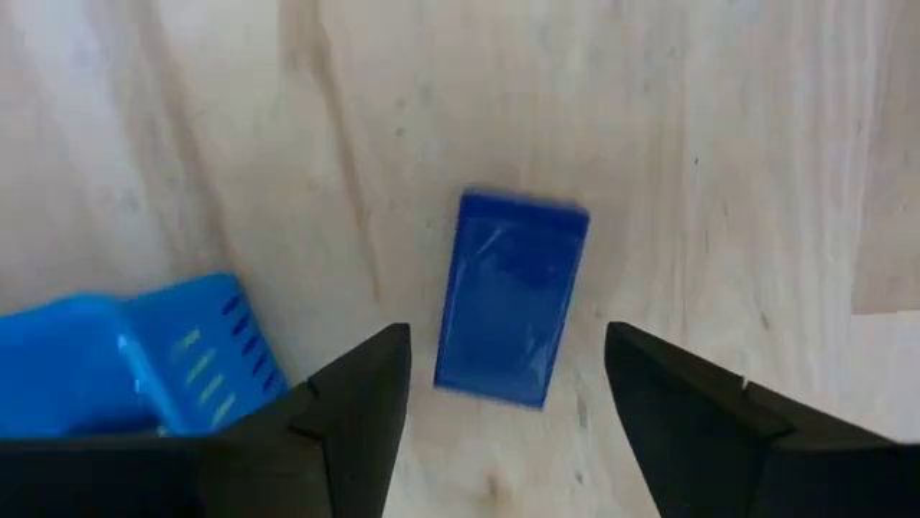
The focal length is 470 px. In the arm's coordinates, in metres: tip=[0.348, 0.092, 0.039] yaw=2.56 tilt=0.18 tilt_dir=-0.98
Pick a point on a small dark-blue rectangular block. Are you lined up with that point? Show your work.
Small dark-blue rectangular block: at (519, 239)
Going straight down, the gripper lands at: (512, 310)
Gap right in the image ≈ 0.001 m
Gap up in the image ≈ 0.020 m
Image right, in the arm's axes = (cos(yaw), sin(yaw)) = (cos(2.56), sin(2.56)) = (-0.836, 0.549)
Image up, in the arm's axes = (-sin(yaw), cos(yaw)) = (-0.549, -0.836)
Move = gap right · image right + gap up · image up = 0.001 · (-0.836, 0.549) + 0.020 · (-0.549, -0.836) = (-0.012, -0.016) m
Target = tip + move = (0.348, 0.092) + (-0.012, -0.016) = (0.336, 0.076) m
Length of the move = √((-0.012)² + (-0.016)²) = 0.02000 m
Lined up (within 0.02 m)? 0.02000 ≥ 0.02, so no
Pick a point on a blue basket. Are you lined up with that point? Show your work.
Blue basket: at (138, 354)
Going straight down, the gripper lands at: (512, 310)
Gap right in the image ≈ -0.078 m
Gap up in the image ≈ 0.002 m
Image right, in the arm's axes = (cos(yaw), sin(yaw)) = (cos(2.56), sin(2.56)) = (-0.836, 0.549)
Image up, in the arm's axes = (-sin(yaw), cos(yaw)) = (-0.549, -0.836)
Move = gap right · image right + gap up · image up = -0.078 · (-0.836, 0.549) + 0.002 · (-0.549, -0.836) = (0.064, -0.044) m
Target = tip + move = (0.348, 0.092) + (0.064, -0.044) = (0.412, 0.048) m
Length of the move = √(0.064² + (-0.044)²) = 0.078 m
Lined up (within 0.02 m)? 0.078 ≥ 0.02, so no
